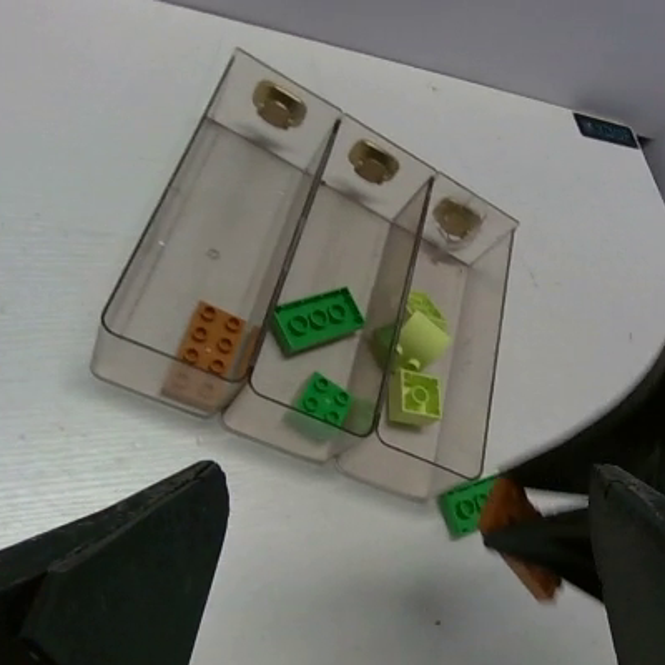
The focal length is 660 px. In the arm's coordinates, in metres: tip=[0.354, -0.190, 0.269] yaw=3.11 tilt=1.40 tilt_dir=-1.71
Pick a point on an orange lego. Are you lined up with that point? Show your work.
Orange lego: pixel (211, 331)
Where the gripper would land if lowered straight down: (155, 625)
Offset right in the image ≈ -0.003 m
Offset up in the image ≈ 0.173 m
Image right, in the arm's axes = (cos(yaw), sin(yaw)) = (cos(3.11), sin(3.11)) = (-1.000, 0.032)
Image up, in the arm's axes = (-sin(yaw), cos(yaw)) = (-0.032, -1.000)
Move = offset right * image right + offset up * image up = -0.003 * (-1.000, 0.032) + 0.173 * (-0.032, -1.000) = (-0.003, -0.173) m
Goal = tip + move = (0.354, -0.190) + (-0.003, -0.173) = (0.351, -0.363) m
Length of the move = sqrt((-0.003)^2 + (-0.173)^2) = 0.173 m
Lined up (within 0.02 m)? 0.173 >= 0.02, so no
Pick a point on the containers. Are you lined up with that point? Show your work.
Containers: pixel (155, 276)
Where the gripper would land if lowered straight down: (155, 625)
Offset right in the image ≈ -0.042 m
Offset up in the image ≈ 0.206 m
Image right, in the arm's axes = (cos(yaw), sin(yaw)) = (cos(3.11), sin(3.11)) = (-1.000, 0.032)
Image up, in the arm's axes = (-sin(yaw), cos(yaw)) = (-0.032, -1.000)
Move = offset right * image right + offset up * image up = -0.042 * (-1.000, 0.032) + 0.206 * (-0.032, -1.000) = (0.035, -0.207) m
Goal = tip + move = (0.354, -0.190) + (0.035, -0.207) = (0.389, -0.397) m
Length of the move = sqrt(0.035^2 + (-0.207)^2) = 0.210 m
Lined up (within 0.02 m)? 0.210 >= 0.02, so no
